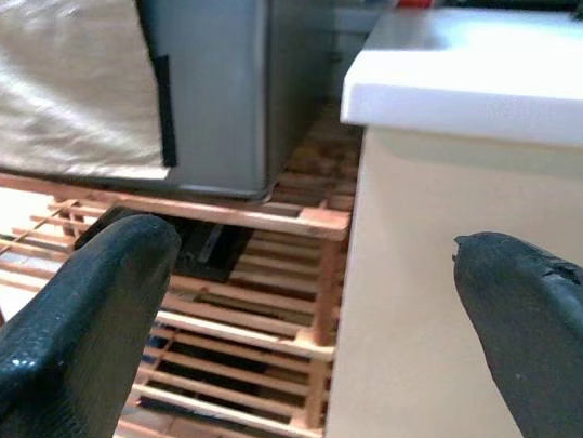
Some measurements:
From the camera's viewpoint, the farther of pixel (169, 386) and pixel (556, 372) is pixel (169, 386).
From the camera's viewpoint, the farther of pixel (106, 290) and pixel (255, 144) is pixel (255, 144).
From the camera's viewpoint, the farther of pixel (397, 200) and pixel (102, 249) is pixel (397, 200).
The estimated depth of pixel (111, 83) from the camera is 42.7 centimetres.
